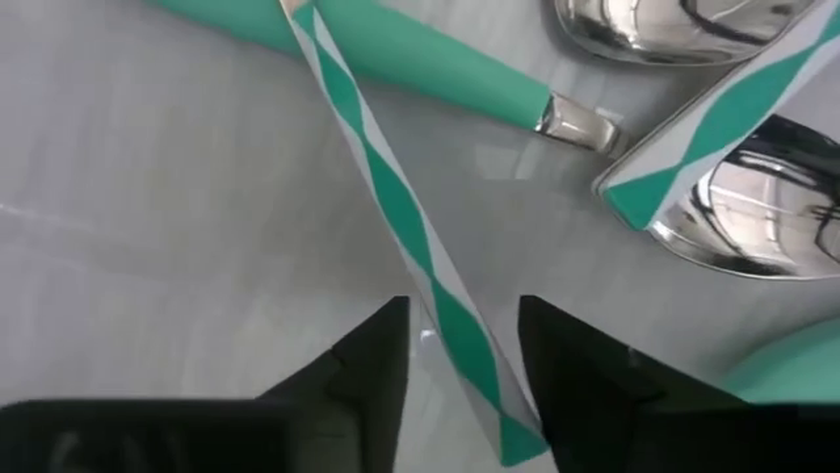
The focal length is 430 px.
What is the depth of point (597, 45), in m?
0.095
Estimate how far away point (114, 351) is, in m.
0.114
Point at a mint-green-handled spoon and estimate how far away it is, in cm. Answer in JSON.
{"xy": [398, 53], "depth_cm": 8.3}
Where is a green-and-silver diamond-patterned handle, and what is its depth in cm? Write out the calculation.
Pixel: (651, 178)
Opposite edges: (712, 90), (750, 132)
Size in the image = sqrt((750 - 712)**2 + (132 - 90)**2) = 57 px
Actual size ~ 1.1 cm
Depth = focal length * actual size / size in the image = 430 * 1.1 / 57 = 8.3 cm
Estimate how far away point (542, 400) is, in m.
0.089
